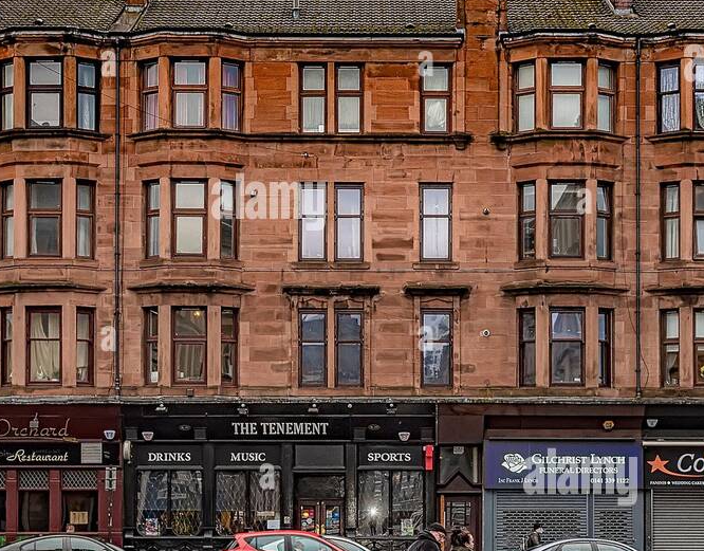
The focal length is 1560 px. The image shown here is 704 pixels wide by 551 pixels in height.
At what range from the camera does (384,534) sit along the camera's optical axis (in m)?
40.5

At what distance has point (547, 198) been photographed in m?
40.8

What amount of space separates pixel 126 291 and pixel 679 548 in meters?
15.7

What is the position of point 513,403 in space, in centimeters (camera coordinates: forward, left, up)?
(4021, -411, -326)

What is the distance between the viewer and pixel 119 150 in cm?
4072

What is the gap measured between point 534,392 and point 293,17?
12000 mm

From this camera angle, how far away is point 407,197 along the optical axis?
41.2 m

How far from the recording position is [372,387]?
40.7 metres

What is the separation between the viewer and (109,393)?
1578 inches

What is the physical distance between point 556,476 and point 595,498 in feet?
3.88

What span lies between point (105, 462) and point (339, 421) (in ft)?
20.2

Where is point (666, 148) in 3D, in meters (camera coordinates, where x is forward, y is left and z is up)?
(41.30, -8.21, 3.32)

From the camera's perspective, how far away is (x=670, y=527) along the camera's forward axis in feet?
134

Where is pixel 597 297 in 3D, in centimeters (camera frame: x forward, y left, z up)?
(4066, -632, -57)

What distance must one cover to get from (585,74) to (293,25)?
7791 millimetres

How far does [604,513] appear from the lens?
40627 millimetres

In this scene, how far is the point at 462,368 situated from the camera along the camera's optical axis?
1604 inches

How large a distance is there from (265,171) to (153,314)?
187 inches
